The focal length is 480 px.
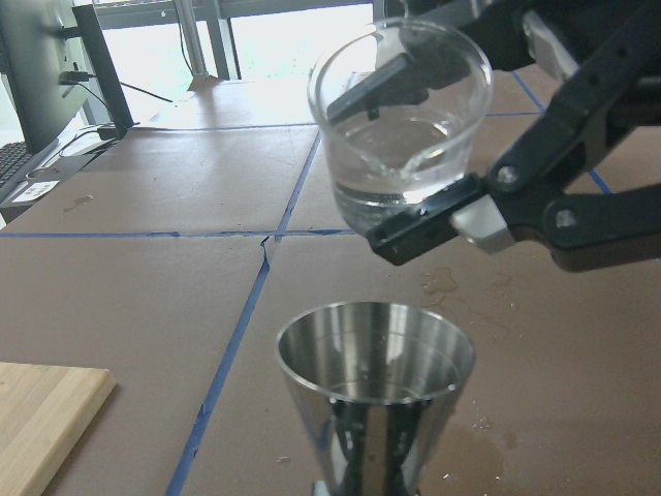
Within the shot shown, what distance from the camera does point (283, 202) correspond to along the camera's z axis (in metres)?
0.657

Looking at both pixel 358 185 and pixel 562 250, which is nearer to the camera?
pixel 562 250

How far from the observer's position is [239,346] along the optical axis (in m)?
0.425

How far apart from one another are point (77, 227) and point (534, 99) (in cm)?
82.5

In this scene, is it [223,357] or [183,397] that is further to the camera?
[223,357]

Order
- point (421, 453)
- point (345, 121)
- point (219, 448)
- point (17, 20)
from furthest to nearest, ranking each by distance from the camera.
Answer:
1. point (17, 20)
2. point (219, 448)
3. point (421, 453)
4. point (345, 121)

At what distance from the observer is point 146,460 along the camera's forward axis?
13.23 inches

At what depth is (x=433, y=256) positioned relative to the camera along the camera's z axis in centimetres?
51.2

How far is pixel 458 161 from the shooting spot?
0.457ft

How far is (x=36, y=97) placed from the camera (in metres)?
0.826

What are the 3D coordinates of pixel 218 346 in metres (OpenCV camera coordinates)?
(-0.100, 0.085, 0.428)

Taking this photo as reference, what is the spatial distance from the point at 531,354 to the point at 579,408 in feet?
0.185

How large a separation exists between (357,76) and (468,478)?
0.862 ft

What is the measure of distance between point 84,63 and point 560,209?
1.150 m

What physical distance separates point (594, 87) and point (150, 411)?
1.198 feet

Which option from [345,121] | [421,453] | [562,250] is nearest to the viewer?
[562,250]

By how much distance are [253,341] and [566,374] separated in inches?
10.11

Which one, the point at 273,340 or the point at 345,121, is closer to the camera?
the point at 345,121

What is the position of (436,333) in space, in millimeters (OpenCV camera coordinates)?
(47, 37, 214)

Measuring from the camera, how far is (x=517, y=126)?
811mm

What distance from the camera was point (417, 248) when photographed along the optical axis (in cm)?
15.4

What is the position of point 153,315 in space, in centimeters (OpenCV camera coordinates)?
(-17.5, 6.4, 47.3)

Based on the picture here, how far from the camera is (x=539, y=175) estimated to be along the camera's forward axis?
129 mm
